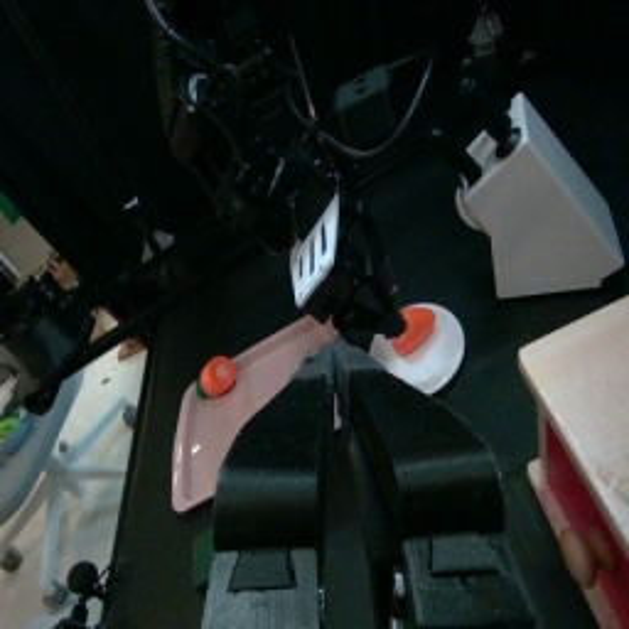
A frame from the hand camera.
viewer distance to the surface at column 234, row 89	30.4 cm
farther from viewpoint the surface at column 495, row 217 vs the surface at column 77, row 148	The surface at column 77, row 148
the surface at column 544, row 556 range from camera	25.2 cm
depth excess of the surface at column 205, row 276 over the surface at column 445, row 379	35.1 cm
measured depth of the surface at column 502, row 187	32.5 cm
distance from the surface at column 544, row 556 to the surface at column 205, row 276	60.5 cm
